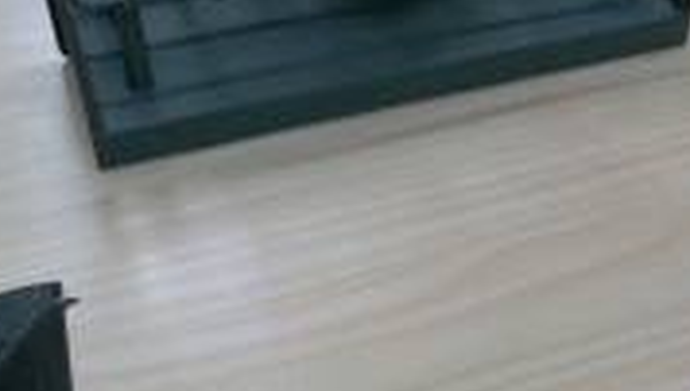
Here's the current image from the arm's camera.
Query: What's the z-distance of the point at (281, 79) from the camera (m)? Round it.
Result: 0.29
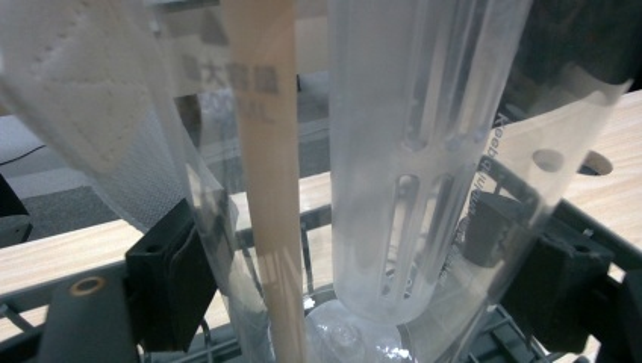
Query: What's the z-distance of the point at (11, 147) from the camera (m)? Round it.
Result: 1.63
